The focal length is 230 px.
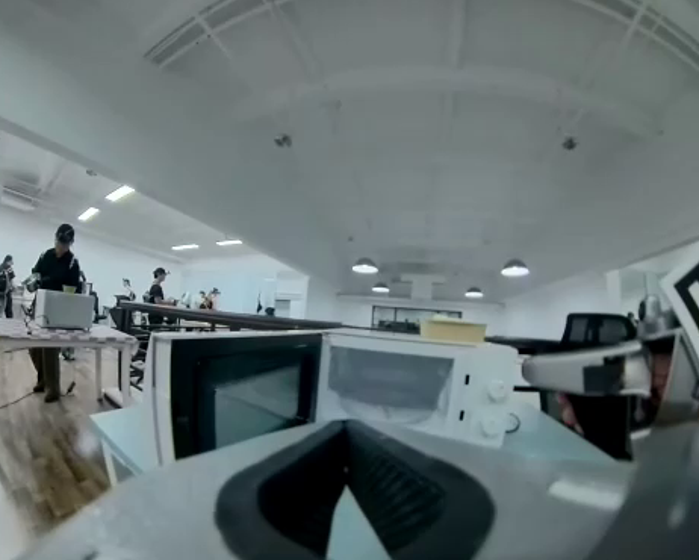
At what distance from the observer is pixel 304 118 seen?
269.6cm

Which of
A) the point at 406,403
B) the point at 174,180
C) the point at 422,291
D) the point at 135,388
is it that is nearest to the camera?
the point at 406,403

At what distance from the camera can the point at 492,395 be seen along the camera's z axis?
1.302ft

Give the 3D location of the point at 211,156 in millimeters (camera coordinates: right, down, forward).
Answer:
(-1670, -1572, 2413)

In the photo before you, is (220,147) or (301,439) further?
(220,147)

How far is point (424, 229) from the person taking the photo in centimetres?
487.4

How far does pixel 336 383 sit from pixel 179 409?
1.951 feet

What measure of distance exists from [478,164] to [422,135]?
1.015 meters

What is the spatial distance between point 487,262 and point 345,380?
6.028m

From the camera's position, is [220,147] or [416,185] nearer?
[220,147]

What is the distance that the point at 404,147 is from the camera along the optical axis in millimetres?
3115

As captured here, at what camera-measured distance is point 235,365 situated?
269 mm

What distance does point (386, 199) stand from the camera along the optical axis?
4.171 meters

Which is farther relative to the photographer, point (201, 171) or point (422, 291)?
point (422, 291)

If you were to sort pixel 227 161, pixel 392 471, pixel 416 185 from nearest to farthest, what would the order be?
1. pixel 392 471
2. pixel 227 161
3. pixel 416 185

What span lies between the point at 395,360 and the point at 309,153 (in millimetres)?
3425

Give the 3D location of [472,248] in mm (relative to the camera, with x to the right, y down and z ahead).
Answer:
(2948, -791, 5174)

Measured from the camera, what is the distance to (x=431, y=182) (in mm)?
3671

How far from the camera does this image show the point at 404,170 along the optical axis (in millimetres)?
3506

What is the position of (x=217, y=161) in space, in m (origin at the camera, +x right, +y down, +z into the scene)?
(-1.631, -1.543, 2.499)

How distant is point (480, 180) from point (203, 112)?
403.7cm

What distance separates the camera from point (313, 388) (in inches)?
19.15

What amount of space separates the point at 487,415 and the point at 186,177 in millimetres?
3269
